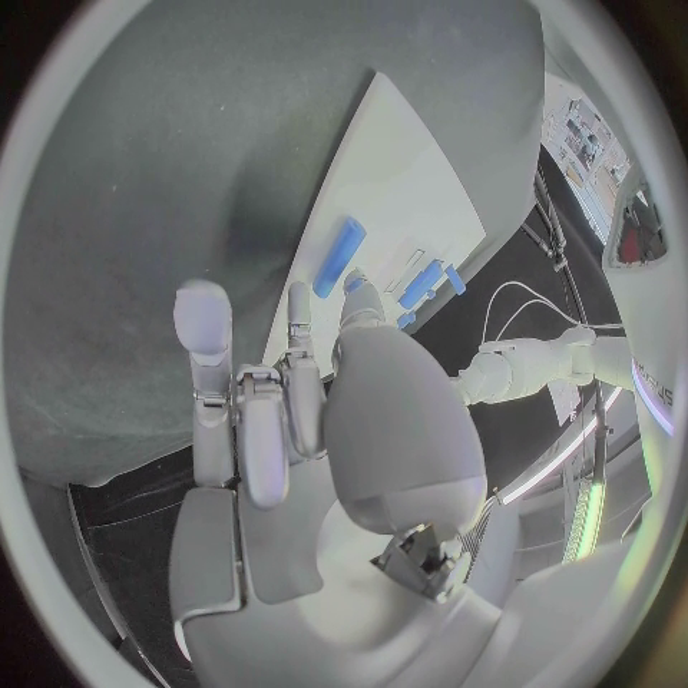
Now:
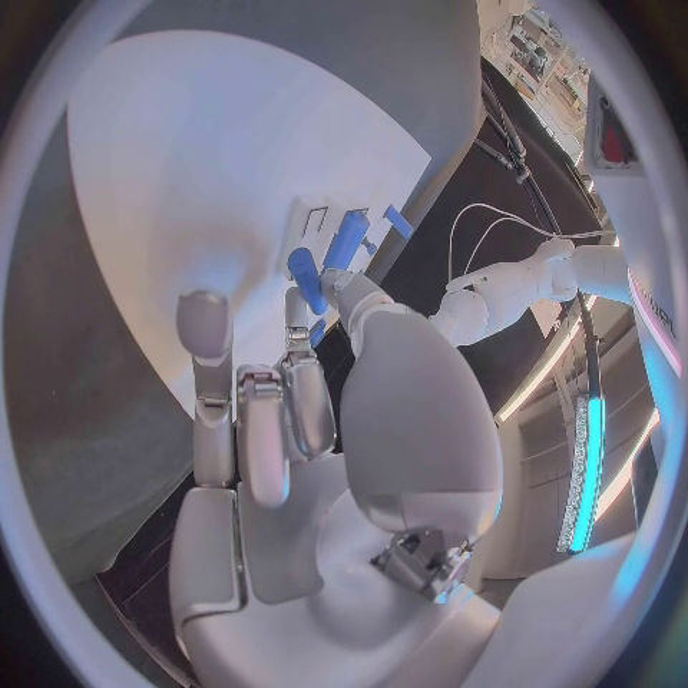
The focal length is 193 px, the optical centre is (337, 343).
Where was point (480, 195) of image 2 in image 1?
[520, 276]
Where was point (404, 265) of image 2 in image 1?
[441, 322]
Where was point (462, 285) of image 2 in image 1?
[492, 349]
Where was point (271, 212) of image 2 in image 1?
[396, 240]
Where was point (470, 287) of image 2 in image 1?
[500, 352]
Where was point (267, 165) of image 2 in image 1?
[409, 212]
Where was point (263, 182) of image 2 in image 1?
[402, 220]
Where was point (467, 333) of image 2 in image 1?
[491, 392]
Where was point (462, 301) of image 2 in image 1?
[491, 362]
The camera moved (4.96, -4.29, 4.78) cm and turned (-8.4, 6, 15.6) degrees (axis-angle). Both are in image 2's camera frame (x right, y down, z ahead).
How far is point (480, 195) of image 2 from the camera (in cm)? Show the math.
Match in image 1: (520, 276)
Lens distortion: too large to triangulate
Estimated depth ≈ 47.6 cm
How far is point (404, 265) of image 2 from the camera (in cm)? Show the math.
Match in image 1: (441, 322)
Lens distortion: too large to triangulate
Estimated depth ≈ 74.4 cm
